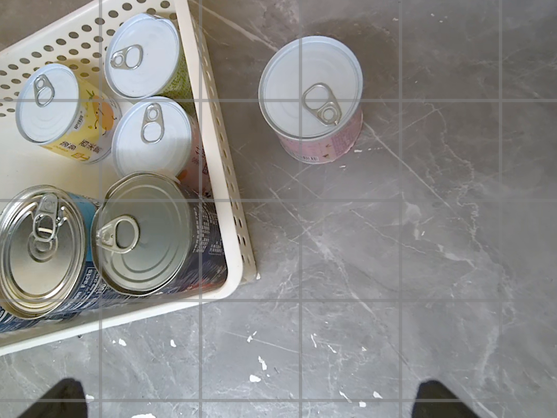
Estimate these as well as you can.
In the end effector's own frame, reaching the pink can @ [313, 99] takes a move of 5.2 cm right, 3.3 cm up and 19.6 cm forward.
